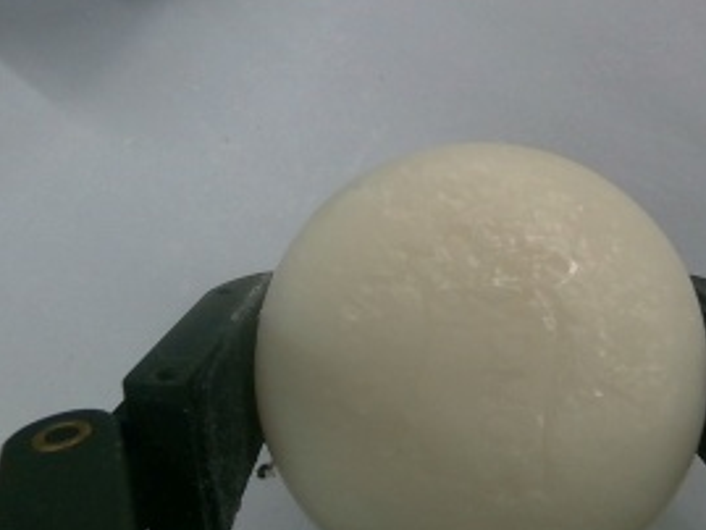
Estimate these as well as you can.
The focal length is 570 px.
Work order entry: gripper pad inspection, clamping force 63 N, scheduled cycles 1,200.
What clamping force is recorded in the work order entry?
The recorded clamping force is 63 N.
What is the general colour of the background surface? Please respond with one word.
Grey
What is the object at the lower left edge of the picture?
It is a dark part of the robot's gripper.
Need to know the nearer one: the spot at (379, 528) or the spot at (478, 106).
the spot at (379, 528)
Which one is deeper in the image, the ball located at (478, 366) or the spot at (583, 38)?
the spot at (583, 38)
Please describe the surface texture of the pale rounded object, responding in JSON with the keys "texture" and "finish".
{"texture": "slightly bumpy", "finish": "glossy in places"}
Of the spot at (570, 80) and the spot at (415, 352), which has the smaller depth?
the spot at (415, 352)
